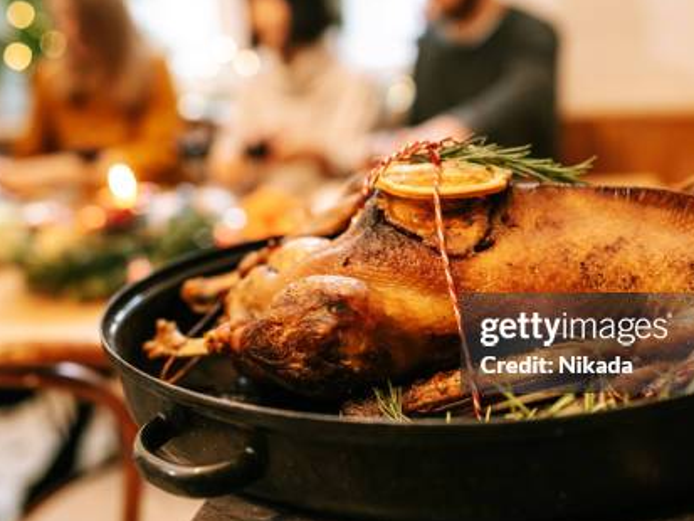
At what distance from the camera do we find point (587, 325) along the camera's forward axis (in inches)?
22.8

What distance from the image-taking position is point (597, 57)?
10.7ft

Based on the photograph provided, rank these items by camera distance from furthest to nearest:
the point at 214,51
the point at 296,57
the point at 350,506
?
the point at 214,51
the point at 296,57
the point at 350,506

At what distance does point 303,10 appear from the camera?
2629 mm

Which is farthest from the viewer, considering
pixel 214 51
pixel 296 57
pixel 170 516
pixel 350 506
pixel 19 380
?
pixel 214 51

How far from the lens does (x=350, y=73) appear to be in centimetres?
273

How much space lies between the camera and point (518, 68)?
2.48 metres

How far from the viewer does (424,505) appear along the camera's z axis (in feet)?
1.70

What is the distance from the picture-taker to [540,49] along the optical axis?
2.54 m

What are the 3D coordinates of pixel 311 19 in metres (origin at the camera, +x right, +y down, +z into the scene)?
(-0.12, -0.80, 2.66)

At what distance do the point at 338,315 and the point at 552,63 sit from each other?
219 cm

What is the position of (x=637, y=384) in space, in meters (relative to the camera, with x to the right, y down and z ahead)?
(0.20, 0.08, 0.55)

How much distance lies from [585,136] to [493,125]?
1092mm

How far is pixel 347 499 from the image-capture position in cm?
54

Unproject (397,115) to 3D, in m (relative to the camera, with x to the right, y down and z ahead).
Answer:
(0.22, -0.63, 3.50)

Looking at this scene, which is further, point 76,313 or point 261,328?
point 76,313

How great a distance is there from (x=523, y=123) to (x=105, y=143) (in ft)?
4.88

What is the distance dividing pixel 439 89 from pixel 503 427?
7.99 ft

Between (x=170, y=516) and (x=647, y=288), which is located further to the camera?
(x=170, y=516)

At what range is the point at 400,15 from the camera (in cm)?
395

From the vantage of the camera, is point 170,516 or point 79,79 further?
point 79,79

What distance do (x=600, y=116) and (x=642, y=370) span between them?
2.86 meters

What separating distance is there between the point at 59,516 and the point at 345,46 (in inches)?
105
